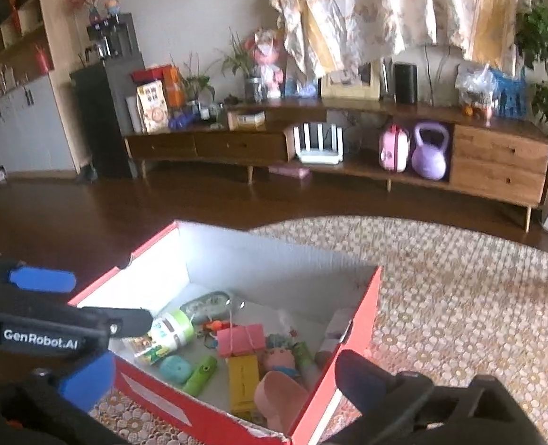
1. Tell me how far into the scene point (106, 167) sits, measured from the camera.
247 centimeters from the camera.
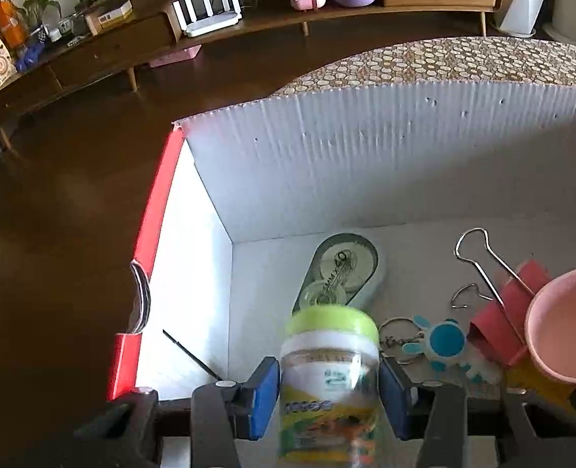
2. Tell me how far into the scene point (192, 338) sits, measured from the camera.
17 centimeters from the camera.
